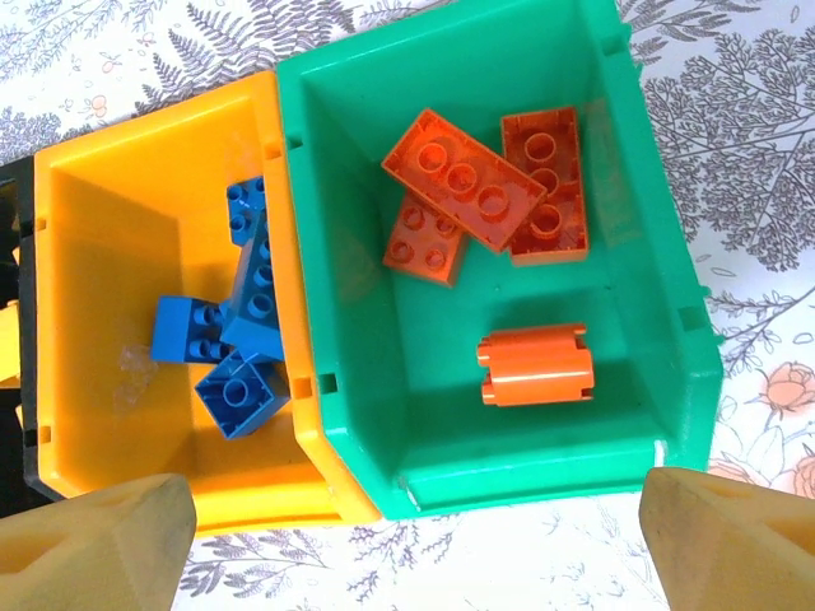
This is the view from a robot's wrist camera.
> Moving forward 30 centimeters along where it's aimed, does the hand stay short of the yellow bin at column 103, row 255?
nope
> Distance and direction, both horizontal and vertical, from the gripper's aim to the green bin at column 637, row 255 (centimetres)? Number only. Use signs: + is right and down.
+7.4, -1.8
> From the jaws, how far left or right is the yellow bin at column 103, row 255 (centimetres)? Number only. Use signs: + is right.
-14.3
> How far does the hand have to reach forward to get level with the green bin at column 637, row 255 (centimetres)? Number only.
8.5
